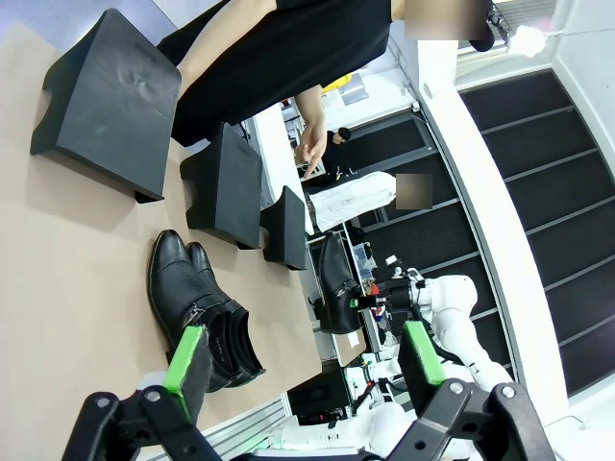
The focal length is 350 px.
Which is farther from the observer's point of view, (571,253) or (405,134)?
(405,134)

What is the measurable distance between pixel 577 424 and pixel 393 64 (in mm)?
4843

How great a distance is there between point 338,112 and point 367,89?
0.504 meters

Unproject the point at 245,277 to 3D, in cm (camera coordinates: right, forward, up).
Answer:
(-15.5, 86.5, -10.4)

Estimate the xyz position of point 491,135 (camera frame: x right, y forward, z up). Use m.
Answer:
(2.252, 3.732, 1.220)

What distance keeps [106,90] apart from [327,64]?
579mm

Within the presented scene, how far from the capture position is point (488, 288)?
374.5 cm

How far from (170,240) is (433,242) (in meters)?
3.989

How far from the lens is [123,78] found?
42.3 cm

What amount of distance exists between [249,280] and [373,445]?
22.74 inches

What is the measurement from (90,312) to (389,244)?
4176 millimetres

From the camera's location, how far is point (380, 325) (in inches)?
165.46

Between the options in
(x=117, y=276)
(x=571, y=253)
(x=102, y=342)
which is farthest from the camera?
(x=571, y=253)

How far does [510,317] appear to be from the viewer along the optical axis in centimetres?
333.5

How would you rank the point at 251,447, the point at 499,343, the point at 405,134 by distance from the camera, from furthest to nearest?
the point at 405,134 → the point at 499,343 → the point at 251,447

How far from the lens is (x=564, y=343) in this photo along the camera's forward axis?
300.5 cm

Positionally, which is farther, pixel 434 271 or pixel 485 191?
pixel 434 271

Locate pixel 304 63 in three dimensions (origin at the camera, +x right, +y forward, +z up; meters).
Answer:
(-0.007, 0.786, 0.422)

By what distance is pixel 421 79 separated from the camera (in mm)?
3759

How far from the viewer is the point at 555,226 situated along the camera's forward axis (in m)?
3.277

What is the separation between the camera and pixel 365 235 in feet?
14.624

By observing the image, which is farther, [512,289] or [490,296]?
[490,296]

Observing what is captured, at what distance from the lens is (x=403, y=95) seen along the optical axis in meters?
4.149
